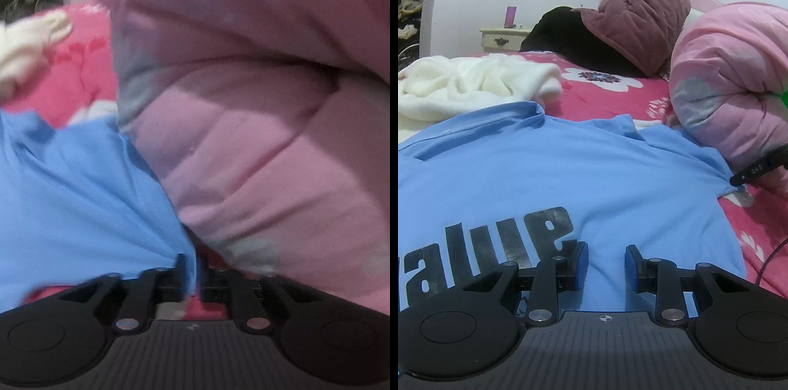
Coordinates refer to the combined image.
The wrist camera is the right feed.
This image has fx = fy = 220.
Estimate how far from the lens point (423, 245) is. Use centimeters. A rough figure will do. Leave out the unit.
=> 13
Tell me the distance from the camera to the rolled pink quilt near (741, 75). Use centimeters. A rough figure will do. Leave out the unit.
=> 23
Is the nightstand near (500, 38) at less than 48 cm from the camera? True or false?
=> False
Is distance camera to the maroon cushion near (636, 30) smaller than 120 cm? True or false?
=> True
As seen in the photo, which lies farther from the camera: the pink flowered bedspread near (786, 234) or the cream garment near (455, 87)?
=> cream garment
What distance separates point (442, 67) from the camera? Use centimeters. A rough figure will do. Leave out the unit.
=> 28
Does point (667, 83) appear closer to the camera than point (661, 211) in this picture? True or false?
=> False
